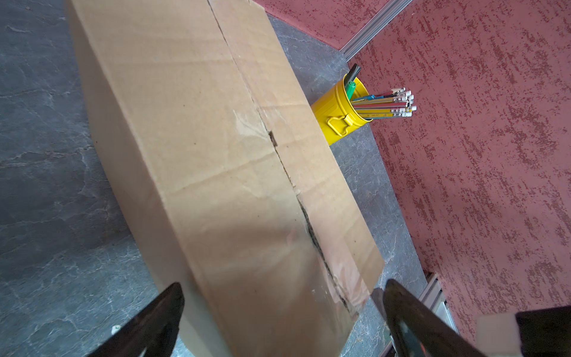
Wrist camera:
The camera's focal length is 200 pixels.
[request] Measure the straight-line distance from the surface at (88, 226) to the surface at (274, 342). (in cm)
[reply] From the surface at (88, 226) to the surface at (274, 342) it is 20.4 cm.
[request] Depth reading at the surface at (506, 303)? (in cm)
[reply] From where the picture was taken, the surface at (506, 303) is about 49.3 cm away.
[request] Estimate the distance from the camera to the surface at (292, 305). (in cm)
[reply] Measured from the camera, the surface at (292, 305) is 10.5 cm away.
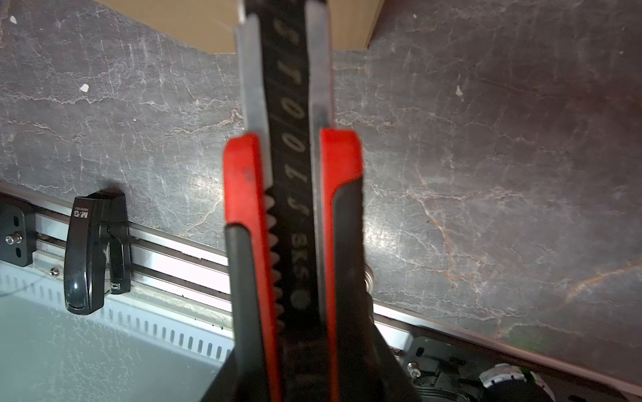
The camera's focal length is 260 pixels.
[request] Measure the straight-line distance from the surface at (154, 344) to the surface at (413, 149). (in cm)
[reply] From the surface at (154, 344) to the surface at (413, 149) it is 33.9 cm.
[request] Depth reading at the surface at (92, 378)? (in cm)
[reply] From where the picture was taken, the surface at (92, 378) is about 31.4 cm away.
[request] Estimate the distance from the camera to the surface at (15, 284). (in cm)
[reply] Measured from the camera, the surface at (15, 284) is 28.8 cm away.
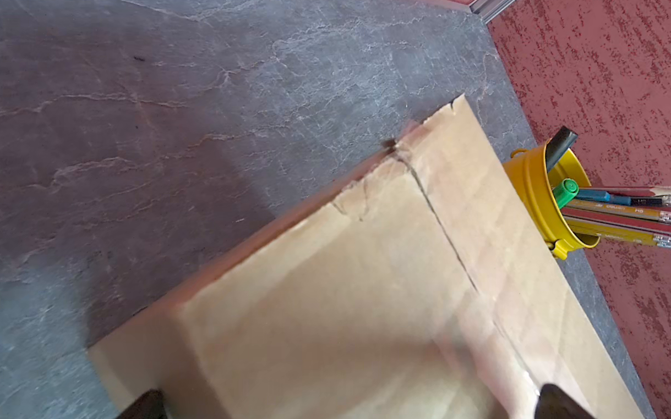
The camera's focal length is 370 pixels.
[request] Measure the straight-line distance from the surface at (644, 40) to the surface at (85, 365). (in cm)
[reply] From the surface at (644, 40) to the surface at (85, 365) it is 70.9 cm.
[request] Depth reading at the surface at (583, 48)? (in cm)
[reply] From where the picture was taken, the surface at (583, 48) is about 56.0 cm away.
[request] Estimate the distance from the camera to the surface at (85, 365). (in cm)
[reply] Measured from the camera, the surface at (85, 365) is 19.0 cm away.
